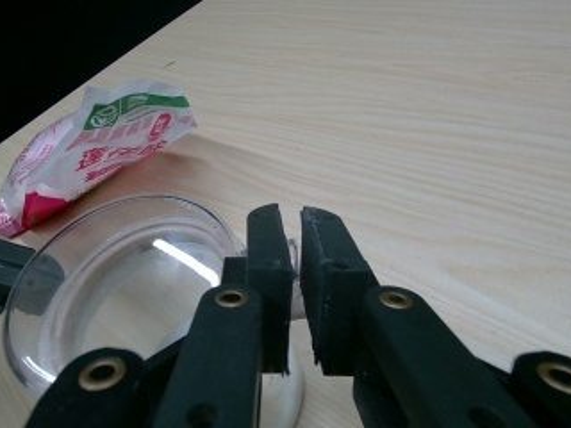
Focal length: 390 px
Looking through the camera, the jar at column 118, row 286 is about 137 mm away.
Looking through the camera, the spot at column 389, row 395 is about 67 mm away.
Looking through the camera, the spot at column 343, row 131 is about 313 mm away.
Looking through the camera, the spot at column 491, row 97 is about 303 mm away.
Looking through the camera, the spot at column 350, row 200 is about 263 mm away.
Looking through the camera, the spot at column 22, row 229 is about 309 mm away.
